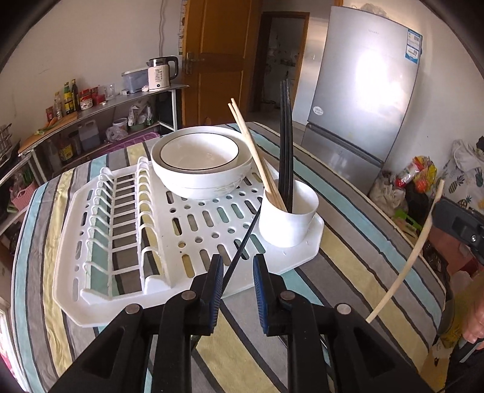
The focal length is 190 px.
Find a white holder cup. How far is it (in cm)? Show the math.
Location: (283, 229)
Opposite edges: (261, 203), (310, 222)
Span in pixels = sqrt((310 - 261)^2 + (222 - 203)^2) = 53 px
Actual span ≈ 6.1 cm
Distance from the camera = focal length * actual span / span in pixels = 190 * 6.1 / 53 = 21.9 cm
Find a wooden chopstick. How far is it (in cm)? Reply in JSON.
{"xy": [271, 190], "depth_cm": 21.9}
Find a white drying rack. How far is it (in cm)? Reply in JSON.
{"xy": [123, 219], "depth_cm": 24.3}
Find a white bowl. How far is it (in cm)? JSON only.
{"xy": [200, 150], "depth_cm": 29.5}
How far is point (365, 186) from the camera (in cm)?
84.0
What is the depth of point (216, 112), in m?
1.516
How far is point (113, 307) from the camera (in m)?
0.147
